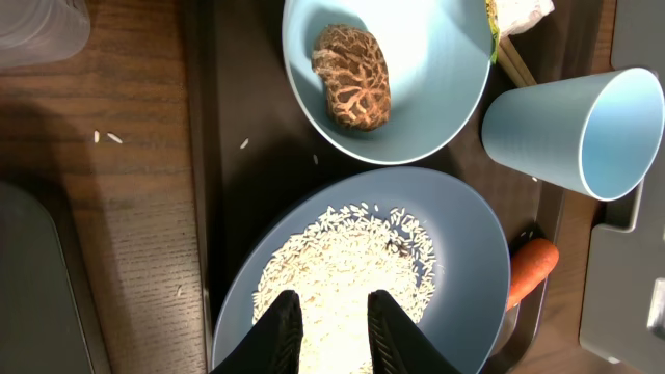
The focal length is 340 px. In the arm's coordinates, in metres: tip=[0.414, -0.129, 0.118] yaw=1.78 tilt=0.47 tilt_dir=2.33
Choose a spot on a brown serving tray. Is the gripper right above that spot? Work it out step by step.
Brown serving tray: pixel (255, 180)
Where the gripper would land: (270, 225)
Gap right in the image ≈ 0.002 m
Gap up in the image ≈ 0.014 m
Image right, in the arm's axes = (cos(yaw), sin(yaw)) = (cos(1.78), sin(1.78)) = (-0.208, 0.978)
Image up, in the arm's axes = (-sin(yaw), cos(yaw)) = (-0.978, -0.208)
Move = gap right * image right + gap up * image up = 0.002 * (-0.208, 0.978) + 0.014 * (-0.978, -0.208) = (-0.014, -0.001) m
Goal = tip + move = (0.414, -0.129) + (-0.014, -0.001) = (0.400, -0.130) m
Distance to move = sqrt((-0.014)^2 + (-0.001)^2) = 0.014 m
Lined up (within 0.02 m)? 0.014 < 0.02, so yes
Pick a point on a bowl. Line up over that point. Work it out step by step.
Bowl: pixel (432, 34)
Where the gripper would land: (270, 225)
Gap right in the image ≈ 0.110 m
Gap up in the image ≈ 0.102 m
Image right, in the arm's axes = (cos(yaw), sin(yaw)) = (cos(1.78), sin(1.78)) = (-0.208, 0.978)
Image up, in the arm's axes = (-sin(yaw), cos(yaw)) = (-0.978, -0.208)
Move = gap right * image right + gap up * image up = 0.110 * (-0.208, 0.978) + 0.102 * (-0.978, -0.208) = (-0.123, 0.086) m
Goal = tip + move = (0.414, -0.129) + (-0.123, 0.086) = (0.291, -0.043) m
Distance to move = sqrt((-0.123)^2 + 0.086^2) = 0.150 m
Lined up before moving (within 0.02 m)? 0.150 >= 0.02, so no
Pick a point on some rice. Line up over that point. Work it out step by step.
Rice: pixel (351, 258)
Where the gripper would land: (270, 225)
Gap right in the image ≈ 0.066 m
Gap up in the image ≈ -0.046 m
Image right, in the arm's axes = (cos(yaw), sin(yaw)) = (cos(1.78), sin(1.78)) = (-0.208, 0.978)
Image up, in the arm's axes = (-sin(yaw), cos(yaw)) = (-0.978, -0.208)
Move = gap right * image right + gap up * image up = 0.066 * (-0.208, 0.978) + (-0.046) * (-0.978, -0.208) = (0.031, 0.074) m
Goal = tip + move = (0.414, -0.129) + (0.031, 0.074) = (0.445, -0.055) m
Distance to move = sqrt(0.031^2 + 0.074^2) = 0.080 m
Lined up before moving (within 0.02 m)? 0.080 >= 0.02, so no
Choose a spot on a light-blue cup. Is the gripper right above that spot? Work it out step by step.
Light-blue cup: pixel (574, 129)
Where the gripper would land: (270, 225)
Gap right in the image ≈ 0.159 m
Gap up in the image ≈ 0.047 m
Image right, in the arm's axes = (cos(yaw), sin(yaw)) = (cos(1.78), sin(1.78)) = (-0.208, 0.978)
Image up, in the arm's axes = (-sin(yaw), cos(yaw)) = (-0.978, -0.208)
Move = gap right * image right + gap up * image up = 0.159 * (-0.208, 0.978) + 0.047 * (-0.978, -0.208) = (-0.079, 0.146) m
Goal = tip + move = (0.414, -0.129) + (-0.079, 0.146) = (0.335, 0.017) m
Distance to move = sqrt((-0.079)^2 + 0.146^2) = 0.166 m
Lined up (within 0.02 m)? 0.166 >= 0.02, so no
